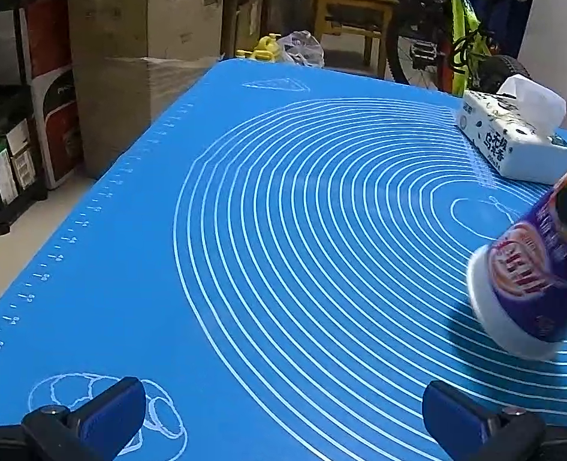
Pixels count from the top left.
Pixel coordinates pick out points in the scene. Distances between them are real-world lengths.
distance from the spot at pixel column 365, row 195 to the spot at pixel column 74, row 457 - 32cm
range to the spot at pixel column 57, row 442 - 8cm
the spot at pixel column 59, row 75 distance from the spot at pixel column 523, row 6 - 194cm
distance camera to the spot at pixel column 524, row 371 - 23cm
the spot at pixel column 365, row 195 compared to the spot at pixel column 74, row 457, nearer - The spot at pixel column 74, row 457
